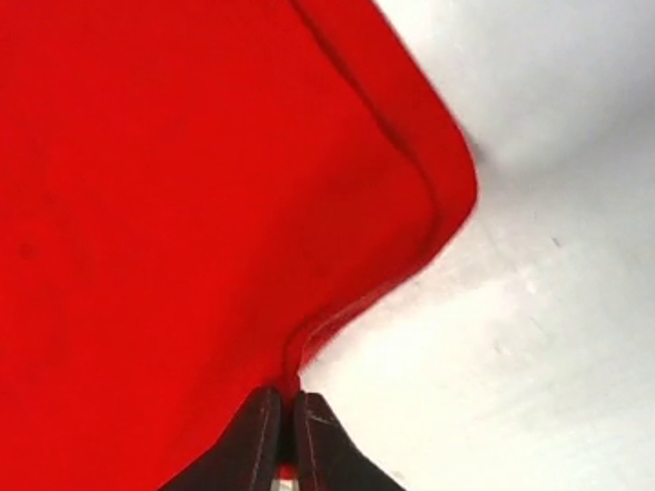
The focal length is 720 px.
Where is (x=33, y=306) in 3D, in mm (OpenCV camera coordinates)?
(-108, 22, 257)

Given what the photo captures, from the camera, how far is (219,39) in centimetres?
20.3

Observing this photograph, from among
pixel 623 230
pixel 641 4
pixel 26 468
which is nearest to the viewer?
pixel 641 4

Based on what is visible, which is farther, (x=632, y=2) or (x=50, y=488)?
(x=50, y=488)

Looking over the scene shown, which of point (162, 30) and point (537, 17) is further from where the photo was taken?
point (162, 30)

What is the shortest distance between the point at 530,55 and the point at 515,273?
0.198 ft

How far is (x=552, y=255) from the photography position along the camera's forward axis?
0.20 m

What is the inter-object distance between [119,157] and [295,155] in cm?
5.8

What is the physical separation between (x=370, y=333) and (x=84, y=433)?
13.0 centimetres

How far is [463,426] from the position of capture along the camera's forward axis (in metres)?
0.23

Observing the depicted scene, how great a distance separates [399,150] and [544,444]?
0.352 feet

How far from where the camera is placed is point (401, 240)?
0.21 meters

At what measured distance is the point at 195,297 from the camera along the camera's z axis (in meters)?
0.24

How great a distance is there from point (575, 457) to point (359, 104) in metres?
0.13

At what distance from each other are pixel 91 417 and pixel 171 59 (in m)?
0.14

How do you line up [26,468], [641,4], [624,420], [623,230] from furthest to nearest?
[26,468] > [624,420] > [623,230] > [641,4]

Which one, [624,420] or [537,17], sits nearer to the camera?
[537,17]

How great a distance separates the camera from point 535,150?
0.20 meters

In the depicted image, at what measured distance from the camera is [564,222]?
201mm

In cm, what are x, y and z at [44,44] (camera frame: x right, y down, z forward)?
(-8.4, -6.0, 21.6)

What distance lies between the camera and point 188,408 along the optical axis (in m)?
0.26

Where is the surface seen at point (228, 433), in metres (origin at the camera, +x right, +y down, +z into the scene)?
(-0.016, 0.030, 0.111)

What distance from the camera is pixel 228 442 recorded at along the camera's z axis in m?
0.11
